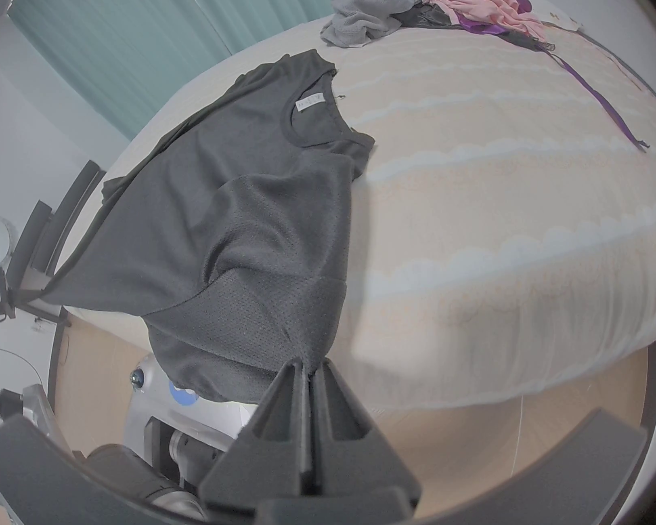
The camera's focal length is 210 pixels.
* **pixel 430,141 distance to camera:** 0.134 meters
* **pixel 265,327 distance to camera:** 0.106 meters
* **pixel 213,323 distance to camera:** 0.116 meters
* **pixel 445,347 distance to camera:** 0.089 meters
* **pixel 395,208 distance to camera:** 0.120 meters
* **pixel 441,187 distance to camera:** 0.117 meters
